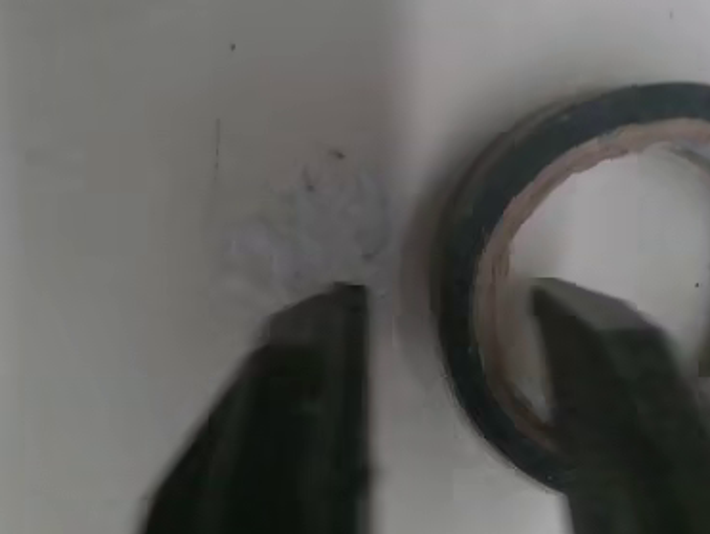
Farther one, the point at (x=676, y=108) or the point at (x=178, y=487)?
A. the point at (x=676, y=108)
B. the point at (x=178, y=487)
A

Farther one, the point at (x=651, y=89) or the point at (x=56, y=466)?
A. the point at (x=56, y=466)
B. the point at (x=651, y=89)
A

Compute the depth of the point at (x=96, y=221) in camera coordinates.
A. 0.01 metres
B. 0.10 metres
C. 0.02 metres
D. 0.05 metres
B

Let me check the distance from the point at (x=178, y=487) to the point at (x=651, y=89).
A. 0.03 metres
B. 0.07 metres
B

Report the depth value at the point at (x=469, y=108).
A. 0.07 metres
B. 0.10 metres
B

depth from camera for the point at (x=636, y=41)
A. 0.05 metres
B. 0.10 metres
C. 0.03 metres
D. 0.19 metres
B

